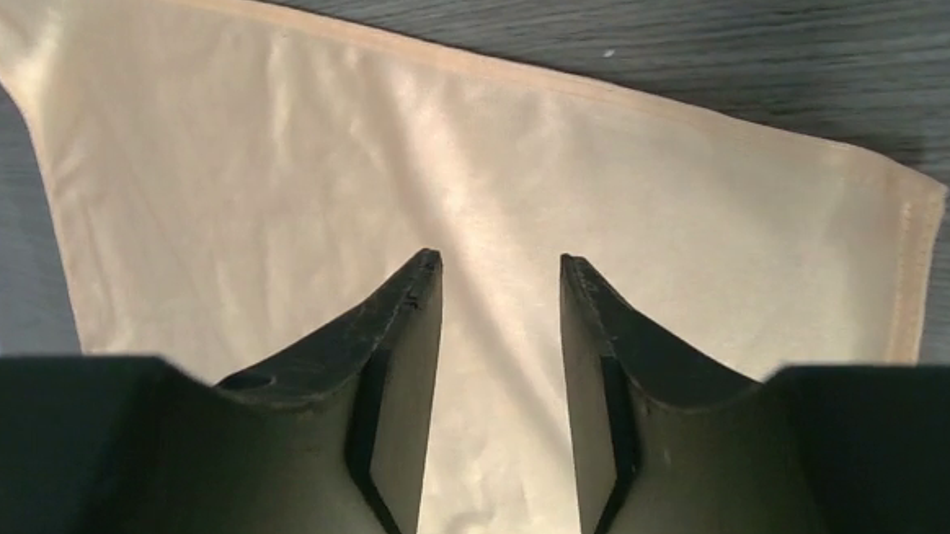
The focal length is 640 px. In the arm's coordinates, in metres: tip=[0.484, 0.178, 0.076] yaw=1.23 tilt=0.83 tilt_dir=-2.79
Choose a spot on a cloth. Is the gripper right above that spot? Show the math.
Cloth: pixel (248, 159)
Going straight down, the gripper lands at: (606, 212)
Error right in the image ≈ -0.177 m
Error up in the image ≈ -0.006 m, ignoring height (the point only appears above the landing spot because of the viewpoint)
Image right, in the arm's axes = (cos(yaw), sin(yaw)) = (cos(1.23), sin(1.23)) = (0.334, 0.942)
Image up, in the arm's axes = (-sin(yaw), cos(yaw)) = (-0.942, 0.334)
Move = error right * image right + error up * image up = -0.177 * (0.334, 0.942) + (-0.006) * (-0.942, 0.334) = (-0.053, -0.169) m
Target = tip + move = (0.484, 0.178) + (-0.053, -0.169) = (0.431, 0.009) m
Length of the move = sqrt((-0.053)^2 + (-0.169)^2) = 0.177 m
Lined up (within 0.02 m)? 0.177 >= 0.02, so no
